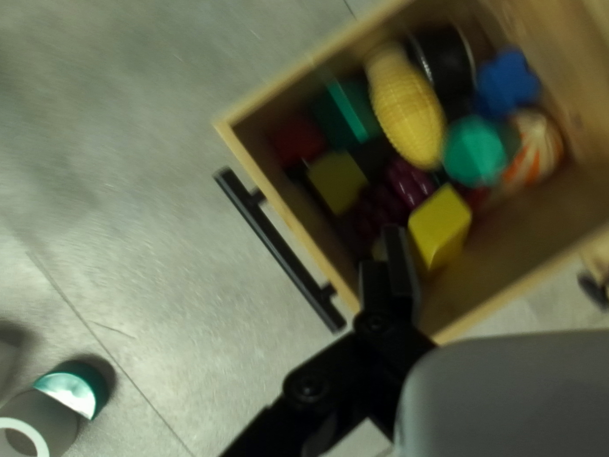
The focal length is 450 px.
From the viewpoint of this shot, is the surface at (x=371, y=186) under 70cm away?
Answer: Yes
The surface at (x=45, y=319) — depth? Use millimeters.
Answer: 375mm
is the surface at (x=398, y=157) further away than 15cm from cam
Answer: Yes
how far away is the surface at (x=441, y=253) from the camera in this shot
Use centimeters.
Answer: 26cm
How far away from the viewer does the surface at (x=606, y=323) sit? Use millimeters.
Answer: 363mm
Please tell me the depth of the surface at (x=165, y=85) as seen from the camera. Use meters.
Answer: 0.35m
